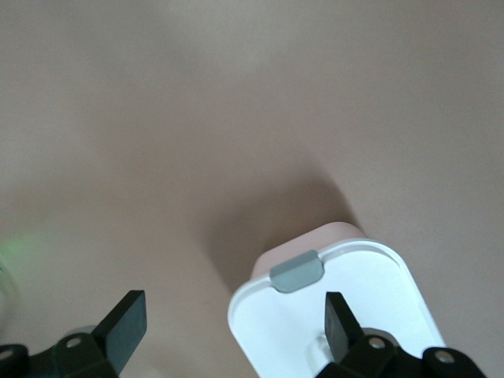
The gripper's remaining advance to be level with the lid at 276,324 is 214 mm.
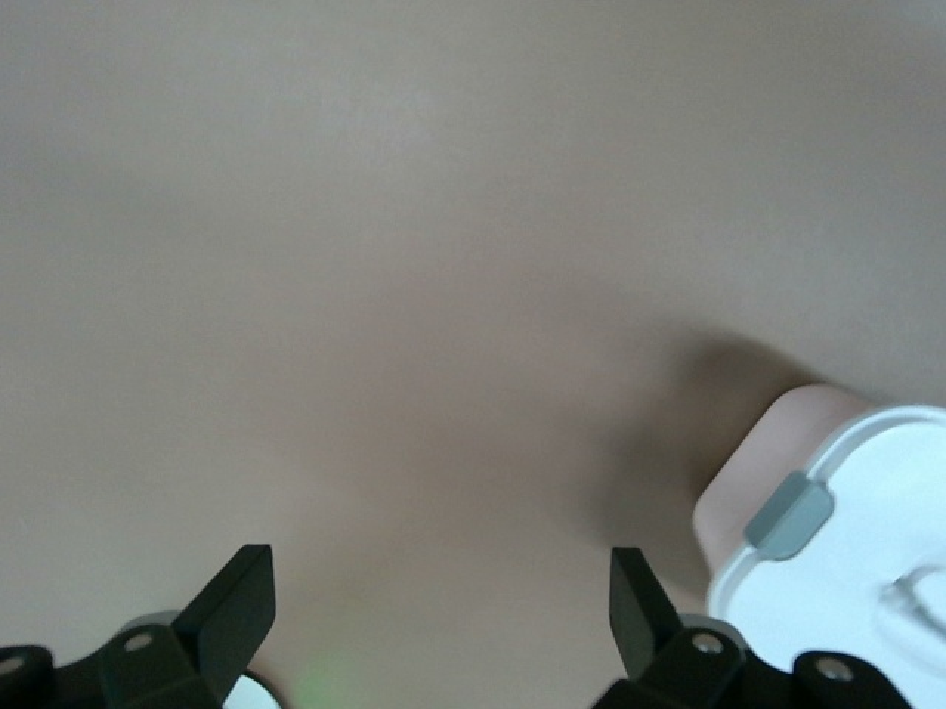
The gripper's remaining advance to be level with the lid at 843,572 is 242 mm.
